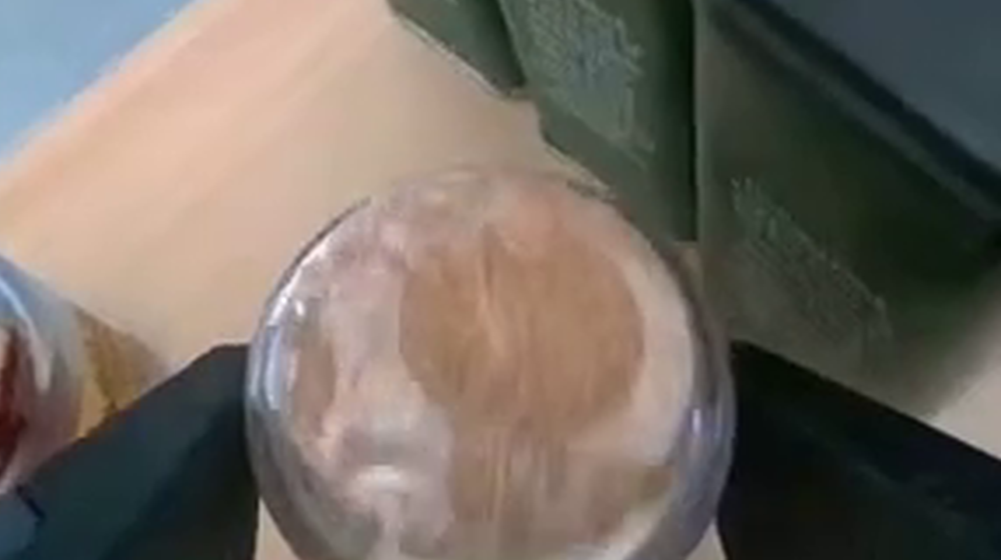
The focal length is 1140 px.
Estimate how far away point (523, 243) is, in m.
0.09
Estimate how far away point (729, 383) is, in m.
0.09
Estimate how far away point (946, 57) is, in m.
0.07
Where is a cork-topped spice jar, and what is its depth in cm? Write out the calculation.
Location: (488, 369)
Endpoints: (282, 525), (686, 294)
Apparent size = sqrt((686 - 282)^2 + (525 - 294)^2) = 465 px
Real size: about 3.6 cm
Distance from the camera = focal length * real size / apparent size = 1140 * 3.6 / 465 = 8.8 cm
